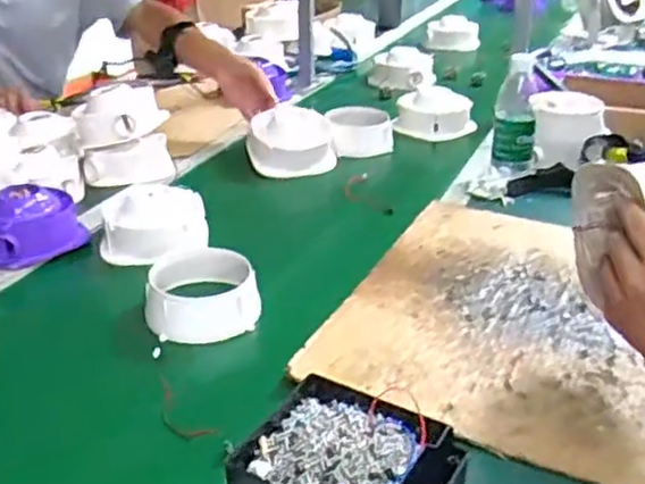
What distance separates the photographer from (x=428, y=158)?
1407mm

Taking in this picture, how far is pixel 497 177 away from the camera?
1.125 m

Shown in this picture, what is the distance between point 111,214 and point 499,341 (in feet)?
1.646

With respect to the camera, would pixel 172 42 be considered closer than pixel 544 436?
No

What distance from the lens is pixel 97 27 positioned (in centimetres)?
155.1

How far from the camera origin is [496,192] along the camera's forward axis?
111.2cm

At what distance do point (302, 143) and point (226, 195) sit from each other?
152 millimetres

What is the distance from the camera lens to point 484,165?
1200 mm

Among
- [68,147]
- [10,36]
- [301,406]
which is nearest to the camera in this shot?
[301,406]

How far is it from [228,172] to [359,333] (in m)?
0.519

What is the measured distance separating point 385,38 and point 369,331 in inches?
61.68

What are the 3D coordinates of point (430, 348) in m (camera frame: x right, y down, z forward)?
(0.110, 0.108, 0.753)

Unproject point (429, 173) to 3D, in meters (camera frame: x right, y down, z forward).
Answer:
(0.202, -0.130, 1.399)

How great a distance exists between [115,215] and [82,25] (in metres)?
0.787

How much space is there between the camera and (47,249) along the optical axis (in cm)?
93.0

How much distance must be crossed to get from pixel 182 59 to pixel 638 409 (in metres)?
1.019

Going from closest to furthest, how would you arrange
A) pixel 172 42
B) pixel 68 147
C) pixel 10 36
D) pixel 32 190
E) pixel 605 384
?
pixel 605 384 → pixel 32 190 → pixel 68 147 → pixel 172 42 → pixel 10 36

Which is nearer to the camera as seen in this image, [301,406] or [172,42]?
[301,406]

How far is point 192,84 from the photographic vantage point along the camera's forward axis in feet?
5.130

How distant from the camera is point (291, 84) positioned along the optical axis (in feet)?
5.288

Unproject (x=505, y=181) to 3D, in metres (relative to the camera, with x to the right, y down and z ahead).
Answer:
(0.274, -0.091, 1.113)

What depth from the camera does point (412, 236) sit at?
975mm

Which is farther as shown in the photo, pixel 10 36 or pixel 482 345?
pixel 10 36
